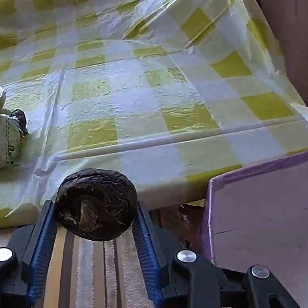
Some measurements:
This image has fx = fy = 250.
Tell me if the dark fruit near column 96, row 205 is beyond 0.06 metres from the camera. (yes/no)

Yes.

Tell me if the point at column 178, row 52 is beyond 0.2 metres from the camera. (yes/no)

Yes.

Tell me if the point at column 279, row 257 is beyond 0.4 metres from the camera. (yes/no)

No.

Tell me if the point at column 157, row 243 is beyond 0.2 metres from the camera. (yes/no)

No.

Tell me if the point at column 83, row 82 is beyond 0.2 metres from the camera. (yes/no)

Yes.

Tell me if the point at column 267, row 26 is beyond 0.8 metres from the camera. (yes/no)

No.

